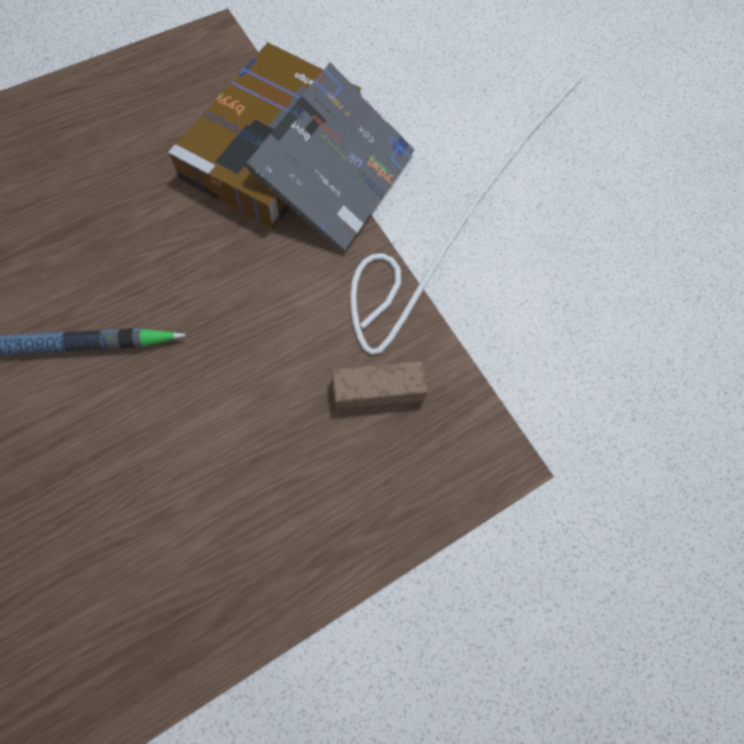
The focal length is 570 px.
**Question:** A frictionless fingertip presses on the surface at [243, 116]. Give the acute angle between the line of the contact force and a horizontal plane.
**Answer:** 90 degrees

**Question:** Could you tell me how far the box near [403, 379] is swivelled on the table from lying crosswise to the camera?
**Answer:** 7 degrees

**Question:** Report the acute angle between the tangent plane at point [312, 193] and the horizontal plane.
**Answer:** 29 degrees

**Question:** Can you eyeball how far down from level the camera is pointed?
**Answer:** 70 degrees

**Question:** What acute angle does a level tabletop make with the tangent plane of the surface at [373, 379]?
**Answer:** 0 degrees

